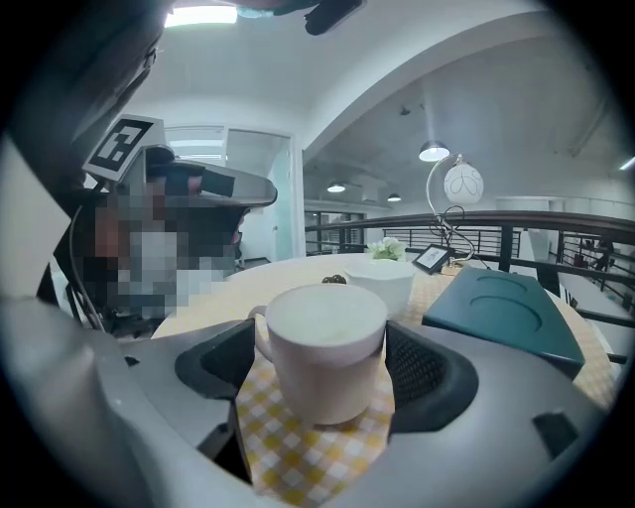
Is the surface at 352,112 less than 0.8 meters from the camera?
no
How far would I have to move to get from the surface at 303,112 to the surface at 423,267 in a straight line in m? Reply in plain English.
The Euclidean distance from the surface at 303,112 to the surface at 423,267 measures 2.62 meters.
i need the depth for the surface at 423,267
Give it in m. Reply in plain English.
The estimated depth of the surface at 423,267 from the camera is 0.46 meters.
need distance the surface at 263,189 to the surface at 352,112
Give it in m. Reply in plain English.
Going straight from the surface at 263,189 to the surface at 352,112 covers 1.84 meters.
